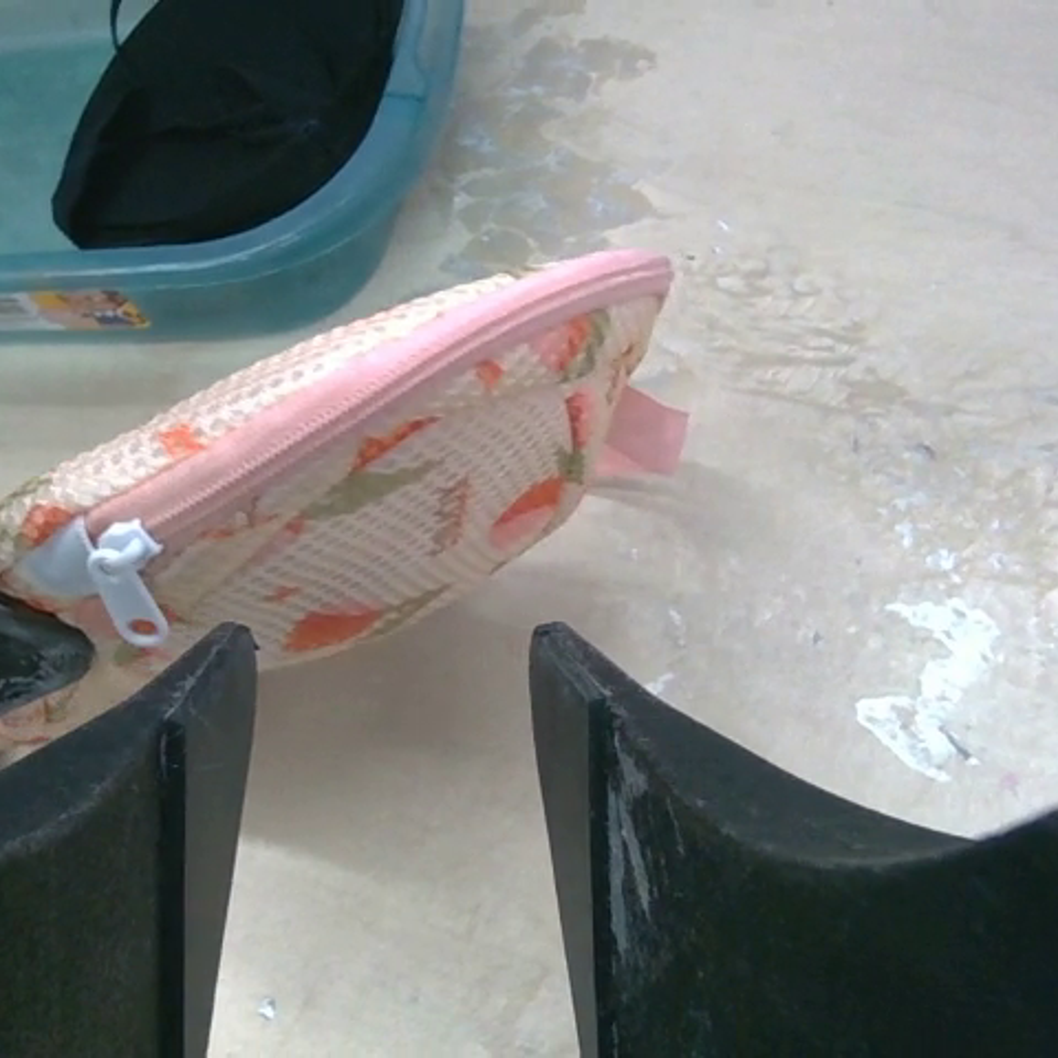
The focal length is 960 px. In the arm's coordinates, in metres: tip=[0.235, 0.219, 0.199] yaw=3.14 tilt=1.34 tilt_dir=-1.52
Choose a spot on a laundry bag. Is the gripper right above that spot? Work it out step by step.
Laundry bag: at (333, 490)
Spot straight below the gripper: (525, 826)
Gap right in the image ~ -0.008 m
Gap up in the image ~ 0.024 m
Image right, in the arm's axes = (cos(yaw), sin(yaw)) = (cos(3.14), sin(3.14)) = (-1.000, 0.002)
Image up, in the arm's axes = (-sin(yaw), cos(yaw)) = (-0.002, -1.000)
Move = gap right * image right + gap up * image up = -0.008 * (-1.000, 0.002) + 0.024 * (-0.002, -1.000) = (0.008, -0.024) m
Goal = tip + move = (0.235, 0.219) + (0.008, -0.024) = (0.243, 0.195) m
Length of the move = sqrt(0.008**2 + (-0.024)**2) = 0.025 m
Lined up (within 0.02 m)? 0.025 >= 0.02, so no
